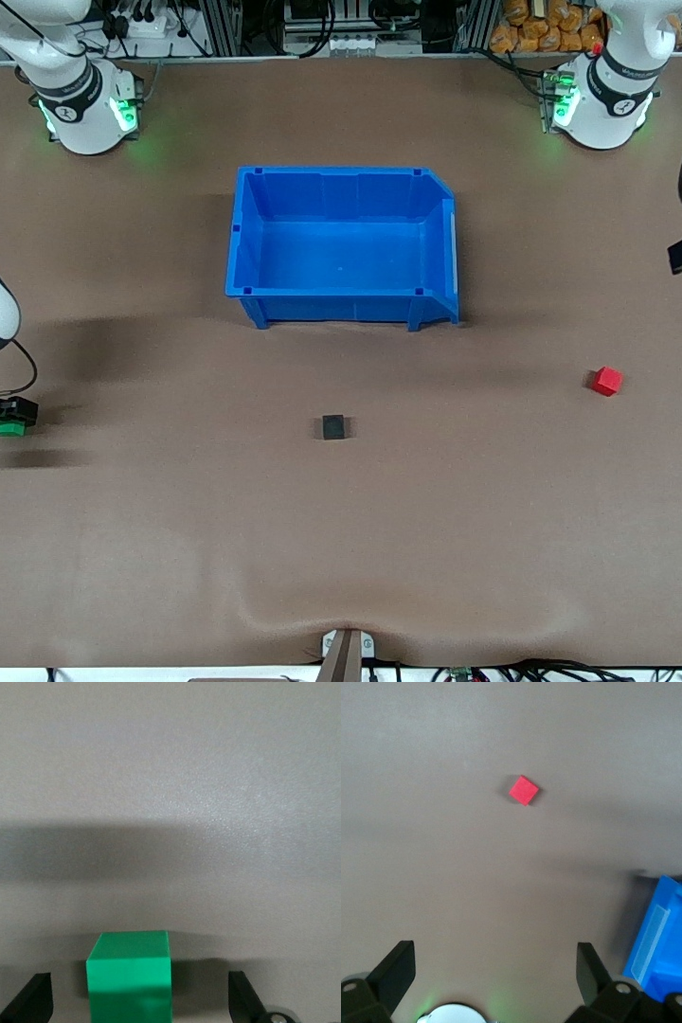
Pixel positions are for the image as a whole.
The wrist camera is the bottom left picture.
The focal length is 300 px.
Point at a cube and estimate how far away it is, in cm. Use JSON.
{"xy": [129, 990], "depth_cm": 12.3}
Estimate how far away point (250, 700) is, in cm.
13.9
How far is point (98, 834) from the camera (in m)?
0.146
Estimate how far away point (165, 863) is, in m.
0.148
